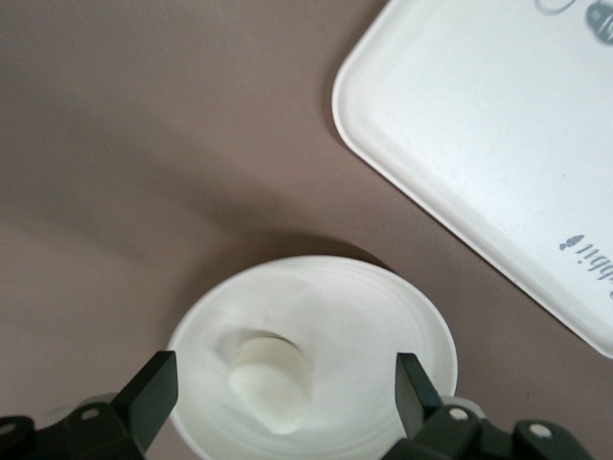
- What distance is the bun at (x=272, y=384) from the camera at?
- The camera's distance to the bun at (x=272, y=384) comes out to 25.7 centimetres.
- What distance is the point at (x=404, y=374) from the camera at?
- The camera's distance to the point at (x=404, y=374) comes out to 13.3 centimetres.
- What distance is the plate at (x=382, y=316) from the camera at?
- The camera's distance to the plate at (x=382, y=316) comes out to 25.3 centimetres.
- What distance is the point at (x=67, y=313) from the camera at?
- The camera's distance to the point at (x=67, y=313) comes out to 24.9 centimetres.
